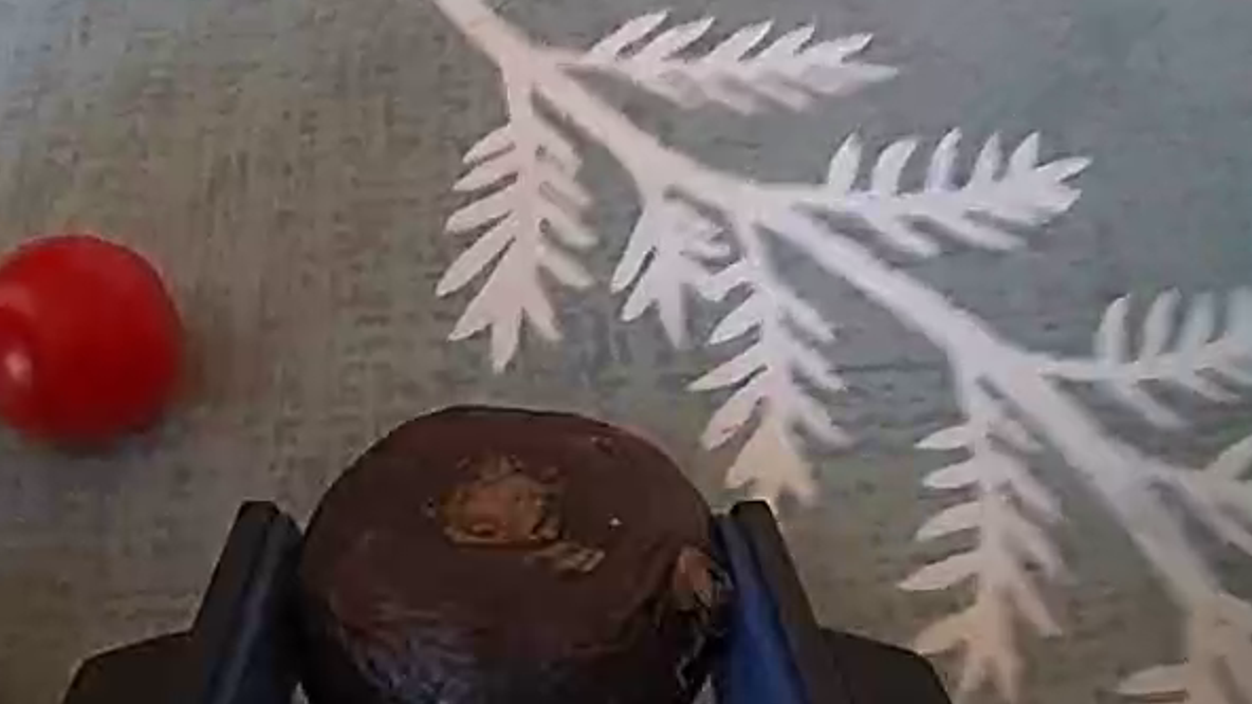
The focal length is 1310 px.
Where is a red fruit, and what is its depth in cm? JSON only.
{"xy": [66, 343], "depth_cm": 15.2}
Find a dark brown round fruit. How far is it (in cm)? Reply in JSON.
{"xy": [512, 590], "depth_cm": 10.6}
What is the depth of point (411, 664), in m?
0.104
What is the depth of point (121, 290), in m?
0.157
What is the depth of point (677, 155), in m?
0.189
